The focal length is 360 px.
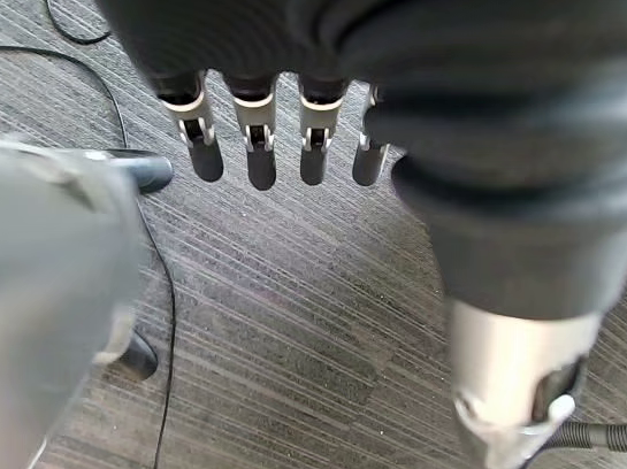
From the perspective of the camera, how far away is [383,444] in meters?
0.754

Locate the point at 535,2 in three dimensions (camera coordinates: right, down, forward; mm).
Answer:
(23, -24, 38)

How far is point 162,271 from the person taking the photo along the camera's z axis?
63.4 centimetres

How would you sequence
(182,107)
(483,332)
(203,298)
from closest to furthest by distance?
(483,332)
(182,107)
(203,298)

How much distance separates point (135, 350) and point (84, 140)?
356 millimetres

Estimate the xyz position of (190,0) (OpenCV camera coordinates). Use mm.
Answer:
(-23, -44, 70)

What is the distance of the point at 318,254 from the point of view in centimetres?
69.0

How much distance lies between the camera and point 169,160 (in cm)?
61.9

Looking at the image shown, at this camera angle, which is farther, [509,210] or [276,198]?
[276,198]

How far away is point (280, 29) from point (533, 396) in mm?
97

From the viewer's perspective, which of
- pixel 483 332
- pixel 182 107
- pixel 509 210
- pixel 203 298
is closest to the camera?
pixel 509 210

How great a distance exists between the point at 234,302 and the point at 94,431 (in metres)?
0.335

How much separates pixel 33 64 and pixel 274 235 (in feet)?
1.479

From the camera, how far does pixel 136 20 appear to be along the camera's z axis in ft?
0.247

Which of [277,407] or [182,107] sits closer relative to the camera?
[182,107]

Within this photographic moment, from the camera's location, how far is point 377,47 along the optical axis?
0.056m

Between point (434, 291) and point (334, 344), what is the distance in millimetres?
238

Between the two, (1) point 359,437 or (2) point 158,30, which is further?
(1) point 359,437

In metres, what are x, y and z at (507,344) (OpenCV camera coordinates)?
(0.041, 0.024, 0.076)

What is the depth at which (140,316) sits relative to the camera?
63.2cm

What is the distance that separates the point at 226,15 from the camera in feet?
0.231

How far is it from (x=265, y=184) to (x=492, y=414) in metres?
0.151

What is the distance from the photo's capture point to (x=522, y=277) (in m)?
0.064
